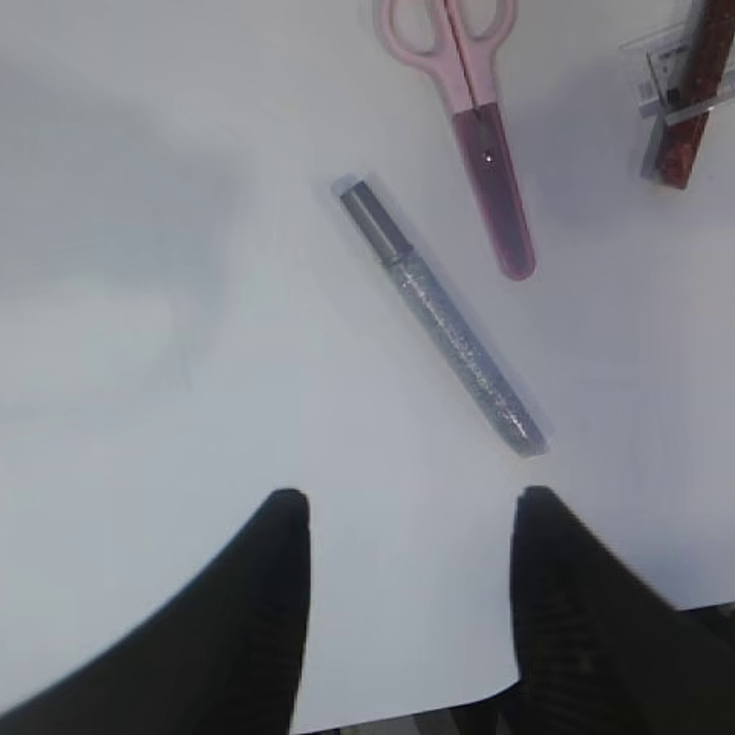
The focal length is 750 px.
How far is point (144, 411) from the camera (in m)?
0.287
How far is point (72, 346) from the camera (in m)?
0.280
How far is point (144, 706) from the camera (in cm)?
6.5
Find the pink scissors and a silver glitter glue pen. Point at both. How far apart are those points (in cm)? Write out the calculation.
Pink scissors: at (461, 60), depth ~ 29.0 cm
Silver glitter glue pen: at (423, 291), depth ~ 28.9 cm
Difference across the image ~ 9.0 cm
Depth difference = 29.0 - 28.9 = 0.1 cm
Total distance = sqrt(difference across the image**2 + depth difference**2) = sqrt(9.0**2 + 0.1**2) = 9.0 cm
